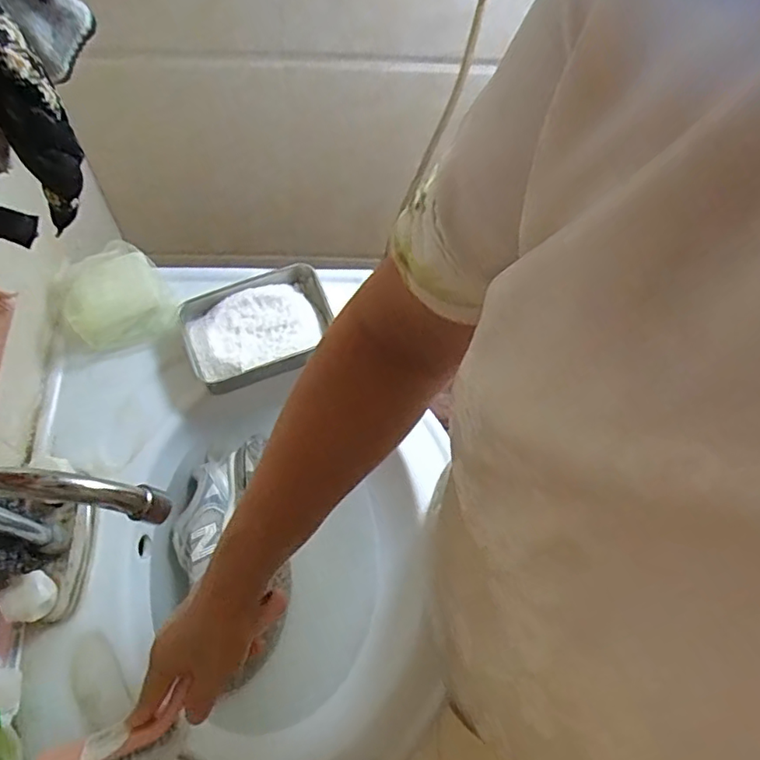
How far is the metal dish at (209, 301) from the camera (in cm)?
59.7
